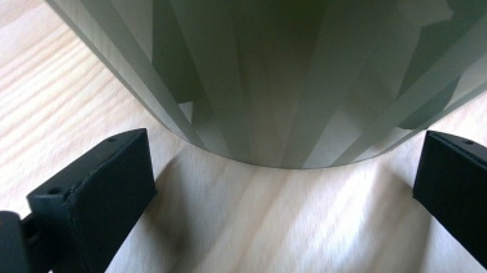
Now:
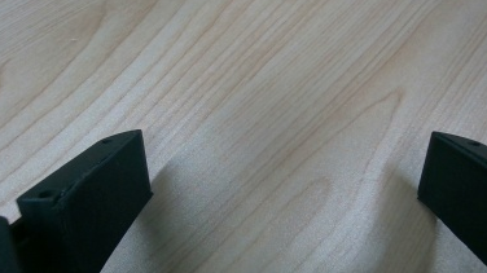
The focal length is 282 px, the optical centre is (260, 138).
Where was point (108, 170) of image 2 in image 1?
on the gripper
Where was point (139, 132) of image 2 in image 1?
on the gripper
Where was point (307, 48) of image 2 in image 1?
out of view
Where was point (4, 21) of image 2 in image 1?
out of view
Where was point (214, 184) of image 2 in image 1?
moved
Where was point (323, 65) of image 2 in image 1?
out of view
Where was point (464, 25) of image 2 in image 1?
out of view
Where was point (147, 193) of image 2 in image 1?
on the gripper
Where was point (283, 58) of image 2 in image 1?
out of view
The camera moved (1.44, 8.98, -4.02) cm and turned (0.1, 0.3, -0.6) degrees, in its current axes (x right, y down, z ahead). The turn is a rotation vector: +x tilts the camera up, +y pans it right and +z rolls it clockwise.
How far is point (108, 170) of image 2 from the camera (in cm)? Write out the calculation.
Same point in image 1: it moves with the camera, so can't triangulate
Depth ≈ 6.6 cm
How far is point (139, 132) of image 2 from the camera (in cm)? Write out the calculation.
Same point in image 1: it moves with the camera, so can't triangulate
Depth ≈ 8.0 cm
